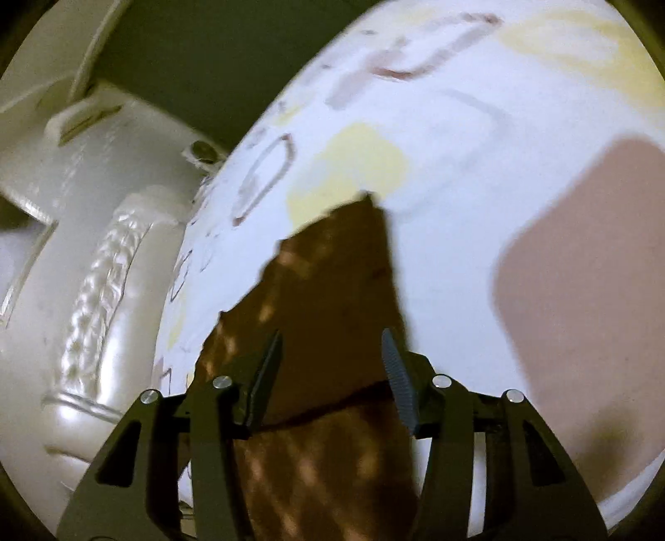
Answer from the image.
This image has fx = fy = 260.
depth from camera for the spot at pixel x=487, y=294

Approximately 13.1 centimeters.

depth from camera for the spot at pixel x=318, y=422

Approximately 16.6 centimeters.

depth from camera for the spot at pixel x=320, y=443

Approximately 15.6 centimeters.

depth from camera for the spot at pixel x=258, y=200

Approximately 49.9 centimeters.

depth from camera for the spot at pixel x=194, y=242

Approximately 99.7 centimeters.

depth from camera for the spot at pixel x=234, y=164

Approximately 103.0 centimeters.

